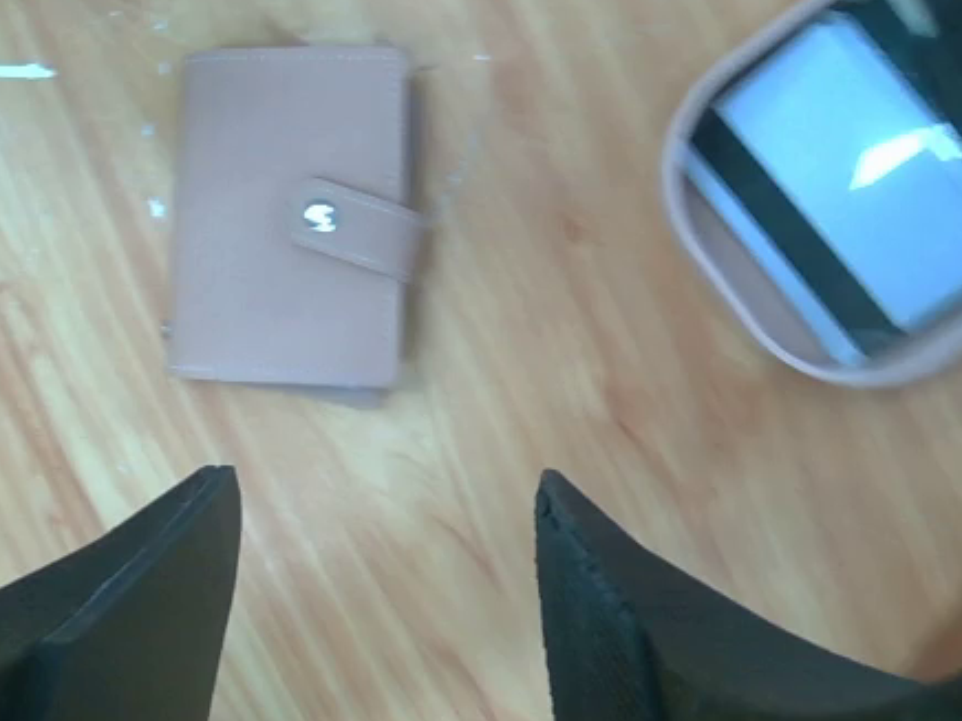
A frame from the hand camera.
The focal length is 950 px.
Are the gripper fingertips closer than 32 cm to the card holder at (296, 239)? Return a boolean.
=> true
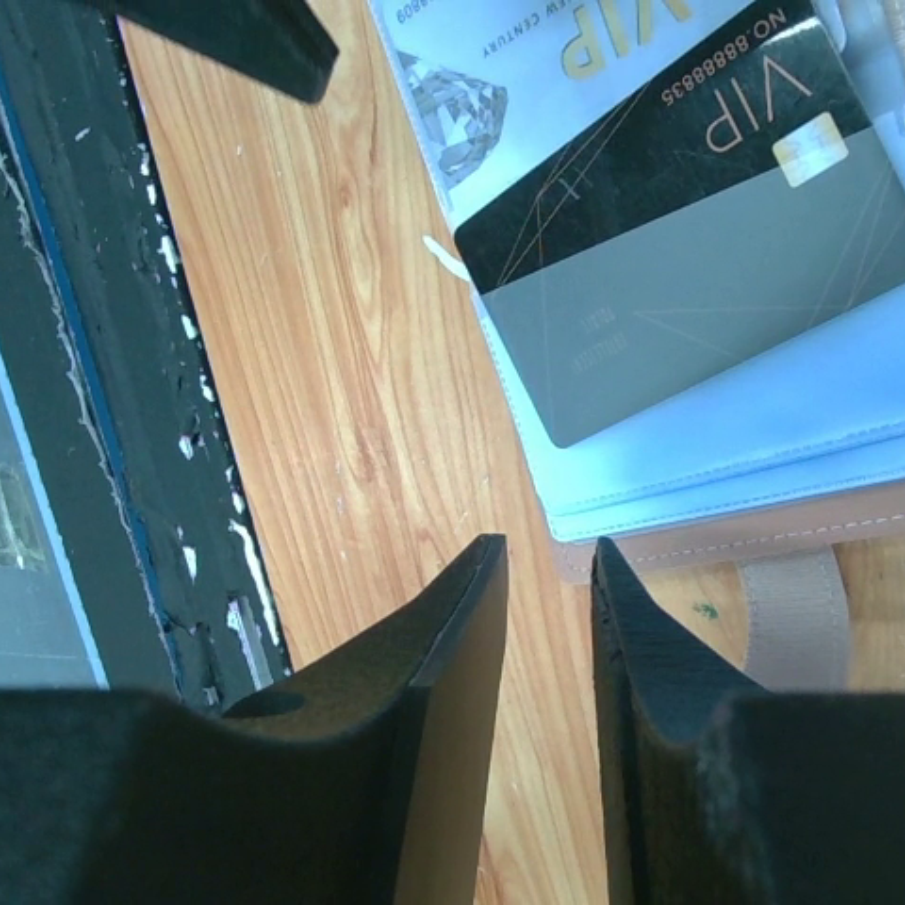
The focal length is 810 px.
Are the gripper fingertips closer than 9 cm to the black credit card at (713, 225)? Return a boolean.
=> true
